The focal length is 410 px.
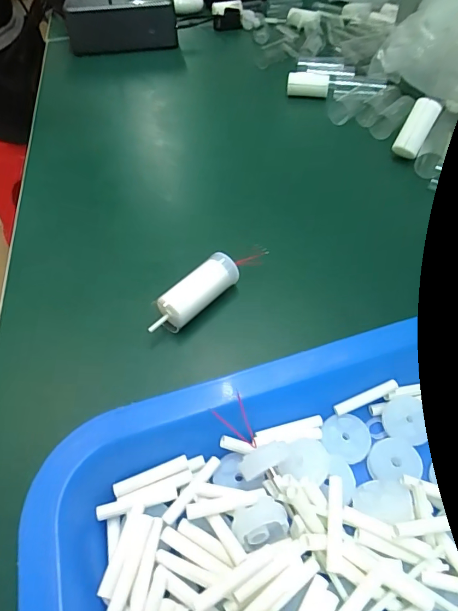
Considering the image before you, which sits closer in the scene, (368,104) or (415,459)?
(415,459)

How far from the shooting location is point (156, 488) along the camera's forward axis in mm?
161

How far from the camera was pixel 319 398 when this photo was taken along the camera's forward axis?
18.0 cm

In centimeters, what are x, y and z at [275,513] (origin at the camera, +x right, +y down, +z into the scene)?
(1.7, 7.5, 14.7)

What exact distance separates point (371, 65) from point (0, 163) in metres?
1.00

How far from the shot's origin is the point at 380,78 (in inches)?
16.08

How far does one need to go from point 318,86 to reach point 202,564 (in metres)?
0.43

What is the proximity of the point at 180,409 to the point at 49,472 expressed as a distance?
51 mm

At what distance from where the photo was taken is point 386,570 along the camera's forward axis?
0.14m

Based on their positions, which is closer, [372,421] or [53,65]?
[372,421]

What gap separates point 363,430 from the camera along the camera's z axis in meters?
0.18

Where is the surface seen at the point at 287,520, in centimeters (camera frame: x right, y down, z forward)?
(2.1, 7.8, 14.9)

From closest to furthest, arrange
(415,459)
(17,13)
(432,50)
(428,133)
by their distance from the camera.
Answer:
(415,459) → (428,133) → (432,50) → (17,13)

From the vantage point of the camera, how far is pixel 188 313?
225 mm

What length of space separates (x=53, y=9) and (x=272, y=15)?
35.9 centimetres

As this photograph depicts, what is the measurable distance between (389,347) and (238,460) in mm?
82

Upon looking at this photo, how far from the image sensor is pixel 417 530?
14.0cm

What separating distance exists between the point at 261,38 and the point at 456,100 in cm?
31.9

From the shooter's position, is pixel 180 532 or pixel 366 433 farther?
pixel 366 433

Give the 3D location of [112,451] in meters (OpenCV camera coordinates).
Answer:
(-0.045, 0.056, 0.158)

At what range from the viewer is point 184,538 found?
14.8 cm

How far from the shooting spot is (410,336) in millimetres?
184

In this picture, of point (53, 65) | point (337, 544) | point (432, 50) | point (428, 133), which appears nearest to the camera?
point (337, 544)
